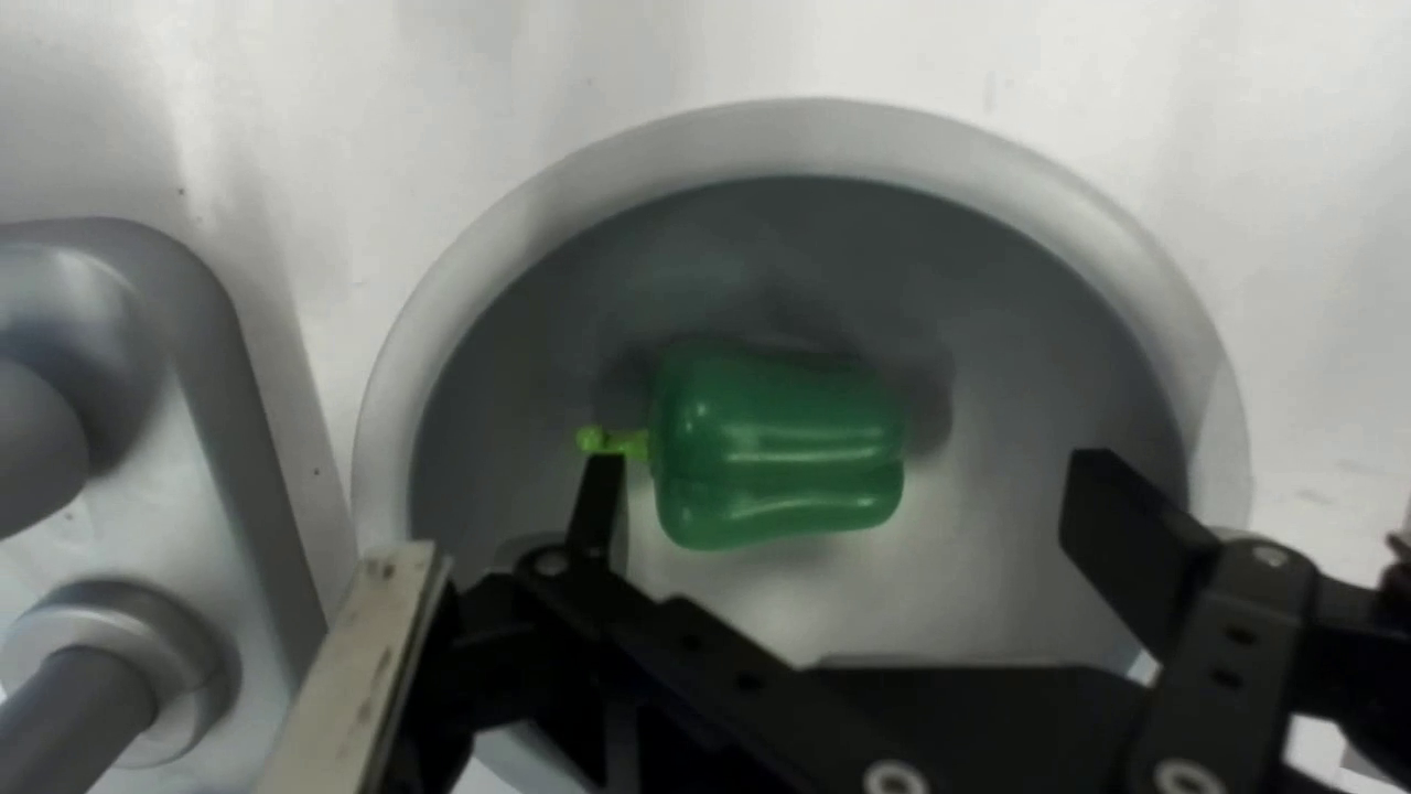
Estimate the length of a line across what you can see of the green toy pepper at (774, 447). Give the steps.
Actual size ≈ 5.9 cm
Edges: (579, 447), (901, 447)
Size in pixels = 901 - 579 = 322 px
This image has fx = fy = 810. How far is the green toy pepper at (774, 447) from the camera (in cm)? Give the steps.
Depth = focal length × actual size / size in pixels = 810 × 5.9 / 322 = 14.8 cm
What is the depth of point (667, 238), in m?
0.135
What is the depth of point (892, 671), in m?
0.096
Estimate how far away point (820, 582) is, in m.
0.173
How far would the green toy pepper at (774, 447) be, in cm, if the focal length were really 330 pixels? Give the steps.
Depth = focal length × actual size / size in pixels = 330 × 5.9 / 322 = 6.0 cm
